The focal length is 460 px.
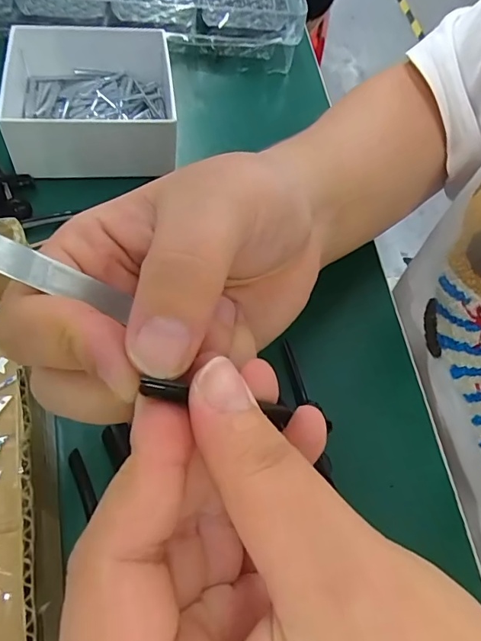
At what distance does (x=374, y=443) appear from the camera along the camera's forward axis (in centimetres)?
29.1

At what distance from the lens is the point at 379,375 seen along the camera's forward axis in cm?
30.7

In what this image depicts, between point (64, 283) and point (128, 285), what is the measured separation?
0.024 m

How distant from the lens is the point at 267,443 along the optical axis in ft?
0.317

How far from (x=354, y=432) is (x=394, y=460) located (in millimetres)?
28

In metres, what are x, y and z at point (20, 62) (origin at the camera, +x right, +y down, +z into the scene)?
(-0.155, -0.181, 0.315)

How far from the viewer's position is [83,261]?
13.2 centimetres

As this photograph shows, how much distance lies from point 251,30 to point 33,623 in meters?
0.401

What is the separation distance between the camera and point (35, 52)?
312 millimetres

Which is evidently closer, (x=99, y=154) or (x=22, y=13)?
(x=99, y=154)

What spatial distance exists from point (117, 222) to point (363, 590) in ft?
0.365

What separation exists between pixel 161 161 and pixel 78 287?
0.199 metres

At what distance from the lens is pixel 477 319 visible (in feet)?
0.725

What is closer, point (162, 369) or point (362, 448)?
point (162, 369)

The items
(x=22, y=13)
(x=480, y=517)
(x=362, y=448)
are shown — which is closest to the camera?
(x=480, y=517)

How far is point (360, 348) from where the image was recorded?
1.029ft

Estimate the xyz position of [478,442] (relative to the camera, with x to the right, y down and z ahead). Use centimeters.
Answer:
(11.5, 5.9, 23.0)

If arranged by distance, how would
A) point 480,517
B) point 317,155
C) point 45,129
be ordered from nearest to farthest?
point 317,155
point 480,517
point 45,129

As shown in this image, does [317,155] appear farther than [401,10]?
No

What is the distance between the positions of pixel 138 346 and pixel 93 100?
0.286 metres

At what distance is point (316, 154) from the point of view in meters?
0.194

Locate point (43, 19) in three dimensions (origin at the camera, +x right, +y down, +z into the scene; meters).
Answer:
(-0.151, -0.231, 0.343)

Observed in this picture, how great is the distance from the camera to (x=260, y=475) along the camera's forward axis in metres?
0.091
